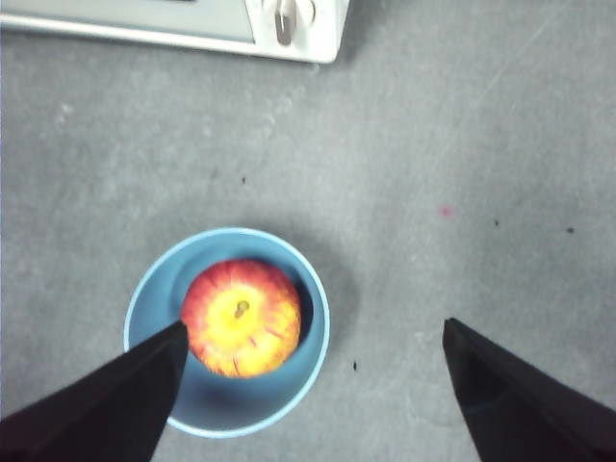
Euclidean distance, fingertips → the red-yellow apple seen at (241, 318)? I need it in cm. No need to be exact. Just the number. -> 13
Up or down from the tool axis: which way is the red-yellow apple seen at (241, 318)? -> down
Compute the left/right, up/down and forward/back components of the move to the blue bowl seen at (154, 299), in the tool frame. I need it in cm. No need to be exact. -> 10 left / 7 down / 13 forward
